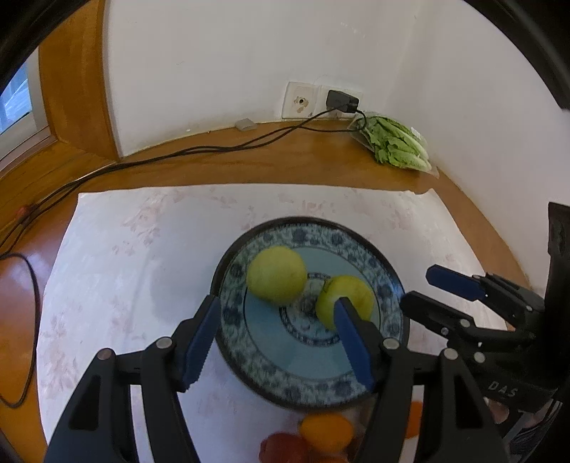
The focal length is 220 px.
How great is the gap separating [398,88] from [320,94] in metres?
0.34

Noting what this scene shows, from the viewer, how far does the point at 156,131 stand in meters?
0.29

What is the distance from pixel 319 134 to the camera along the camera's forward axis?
41.4cm

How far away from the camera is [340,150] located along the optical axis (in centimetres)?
38.8

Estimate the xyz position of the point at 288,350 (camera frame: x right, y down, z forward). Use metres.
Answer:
(0.007, 0.080, 0.152)

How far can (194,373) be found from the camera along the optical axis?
0.07 metres

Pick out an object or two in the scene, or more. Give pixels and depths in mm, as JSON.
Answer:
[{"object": "pale floral cloth", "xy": [124, 270], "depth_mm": 165}, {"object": "blue patterned plate", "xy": [314, 384], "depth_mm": 137}, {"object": "wooden tabletop", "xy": [249, 156], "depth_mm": 318}]

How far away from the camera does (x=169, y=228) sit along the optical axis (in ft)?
0.67

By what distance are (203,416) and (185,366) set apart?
0.300 feet

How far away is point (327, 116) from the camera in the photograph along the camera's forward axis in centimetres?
47.6

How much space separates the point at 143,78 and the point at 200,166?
0.17 metres

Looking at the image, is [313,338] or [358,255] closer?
[313,338]

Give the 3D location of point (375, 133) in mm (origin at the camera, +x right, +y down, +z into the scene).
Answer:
(210, -240, 399)

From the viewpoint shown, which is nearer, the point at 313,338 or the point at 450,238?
the point at 313,338

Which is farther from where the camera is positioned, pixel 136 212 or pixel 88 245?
pixel 136 212

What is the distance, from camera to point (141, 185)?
24.3 cm

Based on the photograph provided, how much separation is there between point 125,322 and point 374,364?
17.6cm

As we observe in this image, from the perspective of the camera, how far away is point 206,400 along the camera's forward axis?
0.12m
